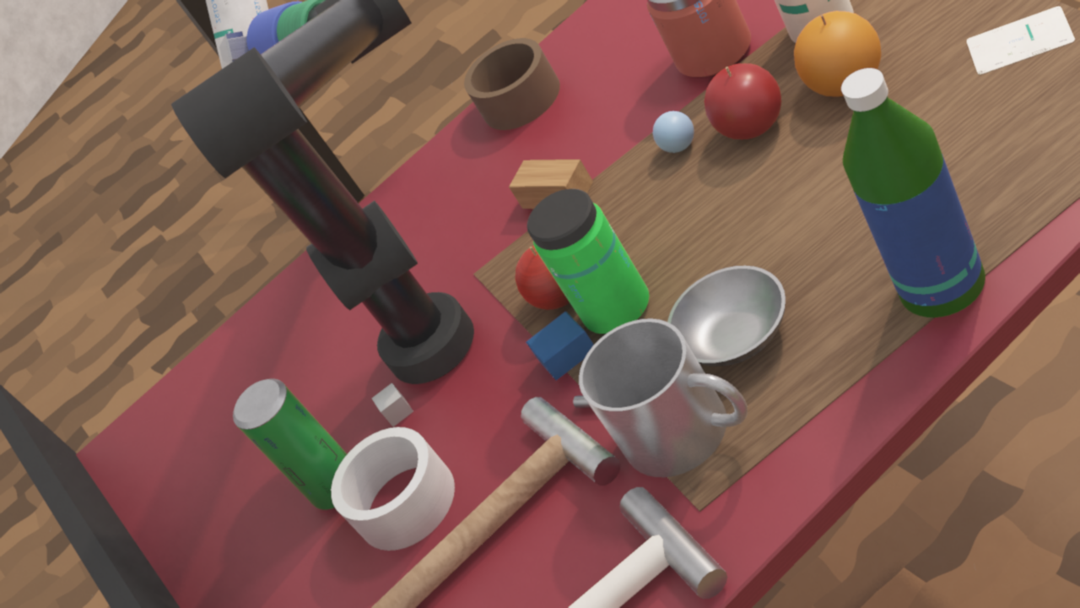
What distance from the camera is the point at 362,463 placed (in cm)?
130.7

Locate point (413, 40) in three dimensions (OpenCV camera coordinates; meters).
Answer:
(-0.263, -0.544, 3.079)

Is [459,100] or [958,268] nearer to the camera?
[958,268]

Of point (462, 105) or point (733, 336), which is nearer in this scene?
point (733, 336)

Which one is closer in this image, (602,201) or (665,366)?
(665,366)

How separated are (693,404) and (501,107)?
54.0cm

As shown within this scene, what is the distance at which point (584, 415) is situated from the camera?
127.8 cm

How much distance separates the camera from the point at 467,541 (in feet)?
3.985

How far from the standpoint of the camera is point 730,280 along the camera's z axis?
127.5cm

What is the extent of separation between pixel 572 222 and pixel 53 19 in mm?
2797

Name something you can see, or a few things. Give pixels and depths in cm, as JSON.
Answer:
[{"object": "jar", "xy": [587, 260], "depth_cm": 125.7}, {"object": "ball", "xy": [673, 132], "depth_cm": 142.2}]

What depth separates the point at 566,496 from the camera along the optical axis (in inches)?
48.30

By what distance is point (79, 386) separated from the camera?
2790mm

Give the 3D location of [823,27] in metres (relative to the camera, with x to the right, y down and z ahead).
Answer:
(0.258, -0.252, 1.358)

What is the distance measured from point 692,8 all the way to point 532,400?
43.4 cm

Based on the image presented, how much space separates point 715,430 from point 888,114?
28.7cm

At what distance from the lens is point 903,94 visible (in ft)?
4.471

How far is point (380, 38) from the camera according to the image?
1512mm
